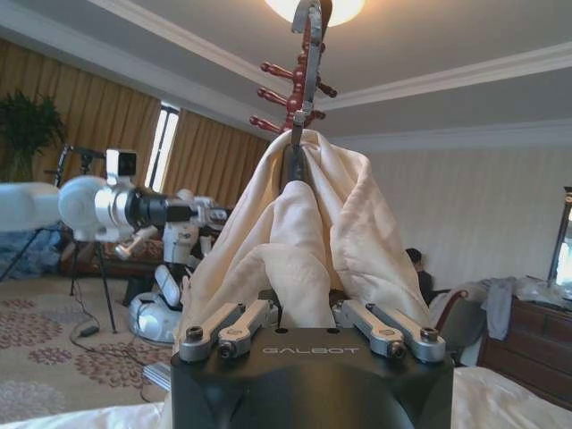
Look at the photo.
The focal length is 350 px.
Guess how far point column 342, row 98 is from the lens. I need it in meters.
It's about 4.057 m away.
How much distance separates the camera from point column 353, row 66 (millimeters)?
Looks like 3333 mm.
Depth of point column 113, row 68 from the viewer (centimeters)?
The depth is 380.5 cm.
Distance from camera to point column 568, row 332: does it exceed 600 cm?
no
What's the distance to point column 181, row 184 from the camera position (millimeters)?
Around 5056 mm.
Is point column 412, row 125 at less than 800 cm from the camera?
yes
